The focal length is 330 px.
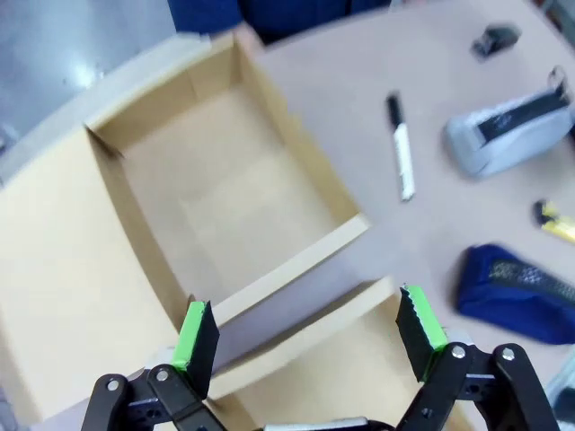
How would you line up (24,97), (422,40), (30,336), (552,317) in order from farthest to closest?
(24,97), (422,40), (552,317), (30,336)

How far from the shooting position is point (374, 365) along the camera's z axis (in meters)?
0.32

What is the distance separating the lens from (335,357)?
12.73 inches

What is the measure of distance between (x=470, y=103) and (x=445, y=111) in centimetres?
5.4

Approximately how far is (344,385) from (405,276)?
139mm

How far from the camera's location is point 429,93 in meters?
0.40

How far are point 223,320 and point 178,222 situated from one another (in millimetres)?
147

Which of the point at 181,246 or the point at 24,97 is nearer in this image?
the point at 181,246

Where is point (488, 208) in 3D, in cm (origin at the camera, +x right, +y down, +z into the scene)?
(26.1, -1.5, 36.8)

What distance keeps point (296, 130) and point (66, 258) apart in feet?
0.82

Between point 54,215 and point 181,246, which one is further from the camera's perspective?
point 181,246

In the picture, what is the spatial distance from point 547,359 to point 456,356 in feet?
1.40

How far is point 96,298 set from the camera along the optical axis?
0.797 ft

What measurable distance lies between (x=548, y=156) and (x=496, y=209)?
6.59 inches

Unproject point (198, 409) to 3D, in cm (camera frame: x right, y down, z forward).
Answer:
(-2.4, 5.2, 7.6)

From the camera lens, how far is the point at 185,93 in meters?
0.34

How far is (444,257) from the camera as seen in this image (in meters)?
0.35

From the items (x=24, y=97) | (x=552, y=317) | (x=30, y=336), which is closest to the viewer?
(x=30, y=336)

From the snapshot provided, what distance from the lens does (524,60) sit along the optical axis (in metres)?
0.43

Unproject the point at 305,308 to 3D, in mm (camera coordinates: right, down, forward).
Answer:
(19, 93, 334)

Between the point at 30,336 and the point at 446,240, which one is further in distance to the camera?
the point at 446,240

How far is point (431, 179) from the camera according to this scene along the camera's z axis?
372mm

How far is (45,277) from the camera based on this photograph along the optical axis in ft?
0.78
